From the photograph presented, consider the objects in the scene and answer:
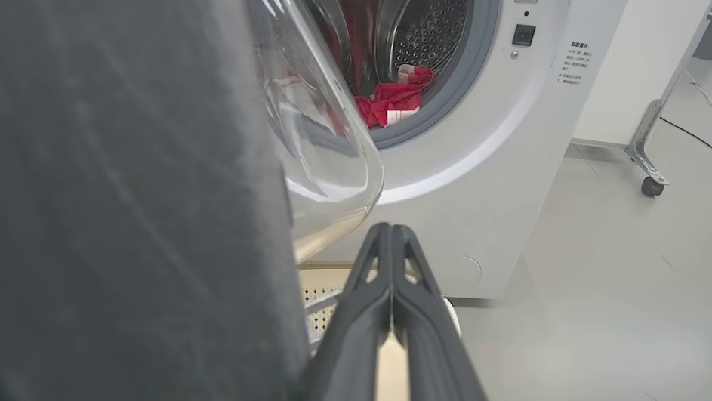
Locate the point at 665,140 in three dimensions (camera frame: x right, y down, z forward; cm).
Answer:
(124.4, -24.1, 132.8)

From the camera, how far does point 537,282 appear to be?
723 millimetres

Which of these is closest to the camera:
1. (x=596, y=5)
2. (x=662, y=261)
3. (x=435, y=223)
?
(x=596, y=5)

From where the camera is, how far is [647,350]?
0.600m

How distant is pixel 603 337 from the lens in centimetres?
61.9

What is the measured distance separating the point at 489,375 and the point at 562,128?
394mm

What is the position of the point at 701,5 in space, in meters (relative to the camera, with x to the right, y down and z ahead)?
(0.878, -0.500, 0.810)

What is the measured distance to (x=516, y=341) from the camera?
610 mm

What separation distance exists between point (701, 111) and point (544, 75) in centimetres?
198.1

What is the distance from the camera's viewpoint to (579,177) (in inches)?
41.69

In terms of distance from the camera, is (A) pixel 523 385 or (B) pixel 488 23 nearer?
(B) pixel 488 23

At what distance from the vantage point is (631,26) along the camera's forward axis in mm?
866

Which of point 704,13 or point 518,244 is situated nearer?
point 518,244

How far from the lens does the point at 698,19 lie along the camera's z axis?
831 millimetres

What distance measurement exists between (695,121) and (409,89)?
182.8 cm

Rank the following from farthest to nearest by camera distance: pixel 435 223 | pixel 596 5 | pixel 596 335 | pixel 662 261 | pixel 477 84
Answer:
pixel 662 261, pixel 596 335, pixel 435 223, pixel 477 84, pixel 596 5

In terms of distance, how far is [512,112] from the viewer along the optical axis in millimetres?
430

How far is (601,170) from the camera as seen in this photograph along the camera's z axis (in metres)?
1.101

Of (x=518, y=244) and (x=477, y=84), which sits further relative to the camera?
(x=518, y=244)

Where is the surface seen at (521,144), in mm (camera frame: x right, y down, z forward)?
(207, -70, 441)

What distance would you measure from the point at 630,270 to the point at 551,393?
0.407 m

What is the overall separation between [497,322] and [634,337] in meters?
0.263

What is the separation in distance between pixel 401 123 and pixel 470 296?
0.355 metres
